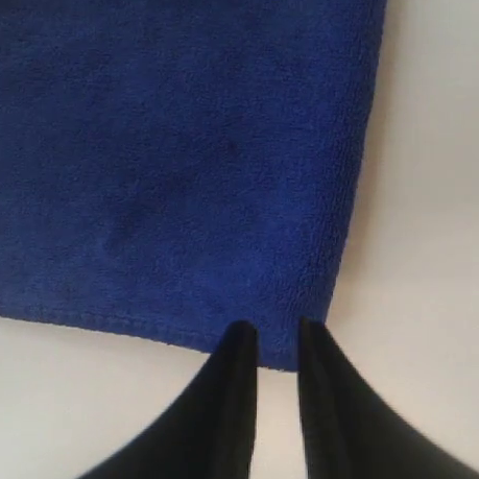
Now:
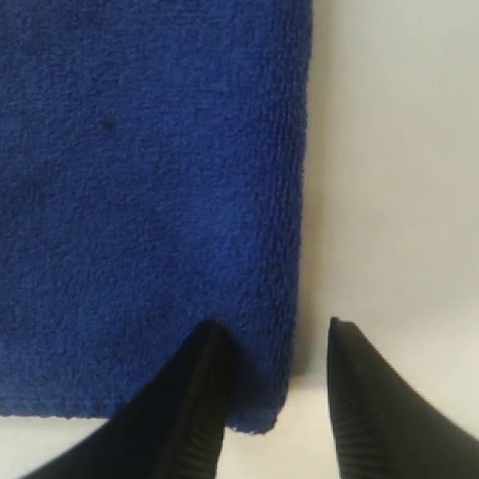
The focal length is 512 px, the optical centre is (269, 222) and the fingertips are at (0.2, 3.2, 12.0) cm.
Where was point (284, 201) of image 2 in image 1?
[341, 204]
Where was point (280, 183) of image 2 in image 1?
[340, 191]
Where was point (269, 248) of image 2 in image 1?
[328, 234]
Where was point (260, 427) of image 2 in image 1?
[287, 366]
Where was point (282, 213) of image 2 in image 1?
[339, 211]
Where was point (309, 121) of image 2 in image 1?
[364, 153]
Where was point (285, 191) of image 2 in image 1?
[343, 197]
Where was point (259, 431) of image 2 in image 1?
[286, 369]
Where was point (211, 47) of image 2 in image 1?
[305, 100]
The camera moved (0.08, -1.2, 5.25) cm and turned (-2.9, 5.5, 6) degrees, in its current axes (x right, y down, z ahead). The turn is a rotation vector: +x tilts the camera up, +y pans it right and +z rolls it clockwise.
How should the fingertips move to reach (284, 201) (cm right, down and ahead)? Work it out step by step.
Match in image 1: (341, 204)
Lens distortion: small
Corrected for the turn = (341, 204) rotated by (2.9, -5.5, -6) degrees = (288, 173)
Disparity in y = 173 - 201 = -28 px
Pixels from centre = 173 - 222 = -49 px
Depth = (focal length * move down - pixels from centre * move ahead) / disparity = (512 * (-1.2) - (-49) * 5.25) / (-28) = (-614.4 - (-257.25)) / (-28) = -357.15 / (-28) = 12.8 cm
Right of the camera = (x - centre x) * depth / focal length = (284 - 269) * 12.8 / 512 = 0.4 cm
Down from the camera = (y - centre y) * depth / focal length = (201 - 222) * 12.8 / 512 = -0.5 cm
Offset = (right, down, depth) - fingertips = (0.4, -0.5, 12.8) - (0.2, 3.2, 12.0) = (0.2, -3.7, 0.8) cm
Between the fingers? no
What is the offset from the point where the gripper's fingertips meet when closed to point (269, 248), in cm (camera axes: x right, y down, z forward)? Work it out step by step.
Match in image 1: (328, 234)
Lens distortion: small
Corrected for the turn = (328, 234) rotated by (2.9, -5.5, -6) degrees = (278, 204)
Disparity in y = 204 - 248 = -44 px
Pixels from centre = 204 - 222 = -18 px
Depth = (focal length * move down - pixels from centre * move ahead) / disparity = (512 * (-1.2) - (-18) * 5.25) / (-44) = (-614.4 - (-94.5)) / (-44) = -519.9 / (-44) = 11.8 cm
Right of the camera = (x - centre x) * depth / focal length = (269 - 269) * 11.8 / 512 = 0.0 cm
Down from the camera = (y - centre y) * depth / focal length = (248 - 222) * 11.8 / 512 = 0.6 cm
Offset = (right, down, depth) - fingertips = (0.0, 0.6, 11.8) - (0.2, 3.2, 12.0) = (-0.2, -2.6, -0.2) cm
Between the fingers? no
